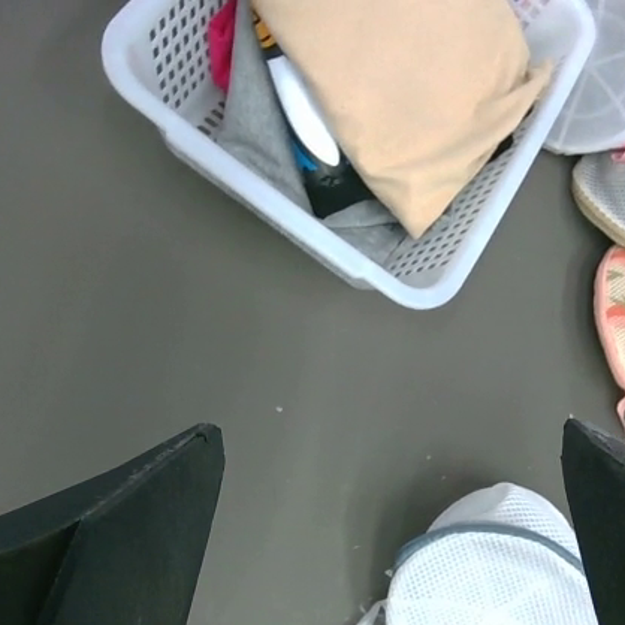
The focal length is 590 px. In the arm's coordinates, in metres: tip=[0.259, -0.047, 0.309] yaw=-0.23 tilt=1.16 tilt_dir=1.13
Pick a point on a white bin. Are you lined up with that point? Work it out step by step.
White bin: pixel (154, 44)
Spot straight below the gripper: (217, 477)
Gap right in the picture ≈ -0.069 m
Gap up in the picture ≈ 0.261 m
Picture right, in the arm's axes = (cos(yaw), sin(yaw)) = (cos(-0.23), sin(-0.23)) = (0.974, -0.228)
Picture up, in the arm's axes = (-sin(yaw), cos(yaw)) = (0.228, 0.974)
Move = gap right × picture right + gap up × picture up = -0.069 × (0.974, -0.228) + 0.261 × (0.228, 0.974) = (-0.008, 0.270) m
Target = tip + move = (0.259, -0.047) + (-0.008, 0.270) = (0.251, 0.223) m
Distance to move = √((-0.008)² + 0.270²) = 0.270 m
Lined up (within 0.02 m)? 0.270 ≥ 0.02, so no
